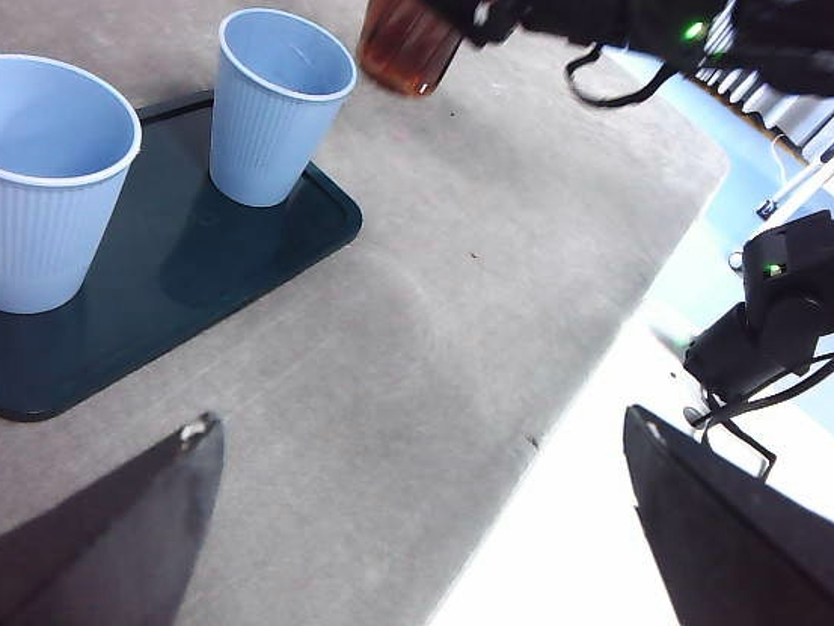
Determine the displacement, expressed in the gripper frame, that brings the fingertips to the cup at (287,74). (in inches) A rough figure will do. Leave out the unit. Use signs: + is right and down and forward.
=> -4, -1, +15
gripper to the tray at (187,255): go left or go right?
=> left
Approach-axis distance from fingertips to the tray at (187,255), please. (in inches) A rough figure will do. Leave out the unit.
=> 11
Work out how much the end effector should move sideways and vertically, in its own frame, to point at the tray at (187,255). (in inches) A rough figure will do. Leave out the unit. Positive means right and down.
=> -6, +3
